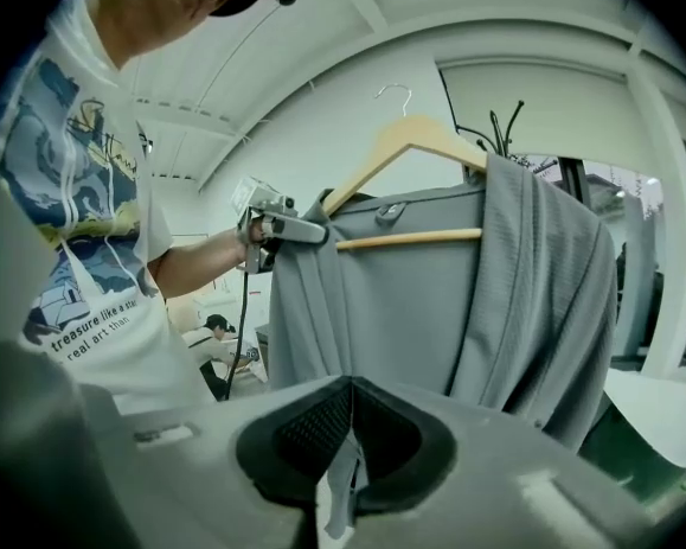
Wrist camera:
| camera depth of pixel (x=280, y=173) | 1426 mm |
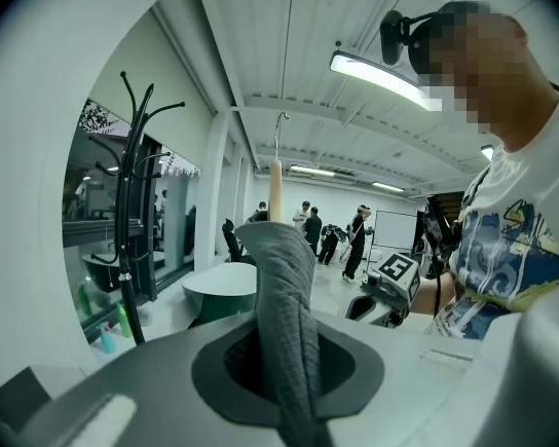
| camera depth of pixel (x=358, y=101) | 1569 mm |
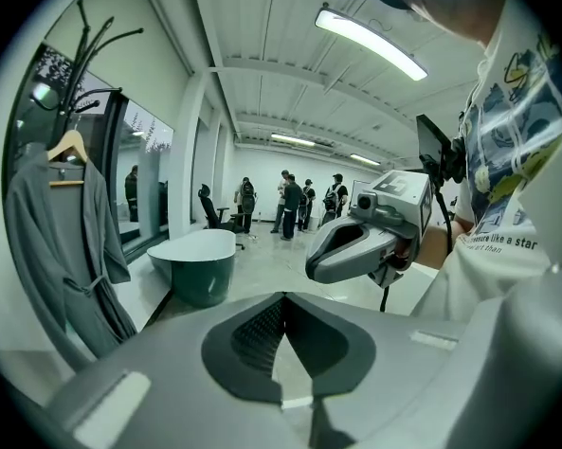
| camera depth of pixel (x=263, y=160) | 4144 mm |
